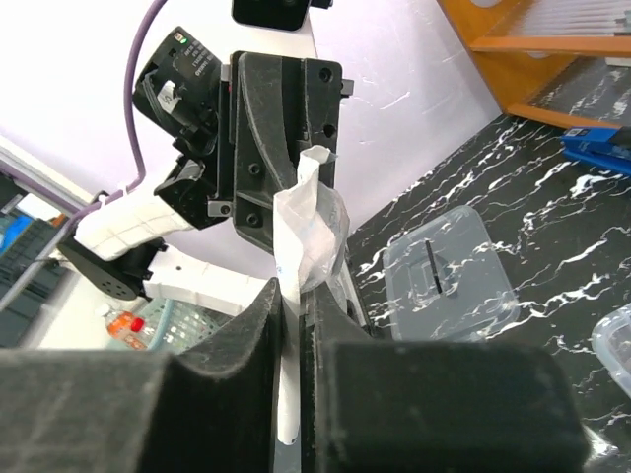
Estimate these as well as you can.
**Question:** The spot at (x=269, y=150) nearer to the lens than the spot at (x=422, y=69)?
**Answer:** yes

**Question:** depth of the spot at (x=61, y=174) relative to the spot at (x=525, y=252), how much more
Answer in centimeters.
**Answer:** 19.1 centimeters

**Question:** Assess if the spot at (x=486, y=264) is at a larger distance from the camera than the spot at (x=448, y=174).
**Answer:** no

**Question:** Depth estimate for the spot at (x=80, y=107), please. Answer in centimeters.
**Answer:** 63.8 centimeters

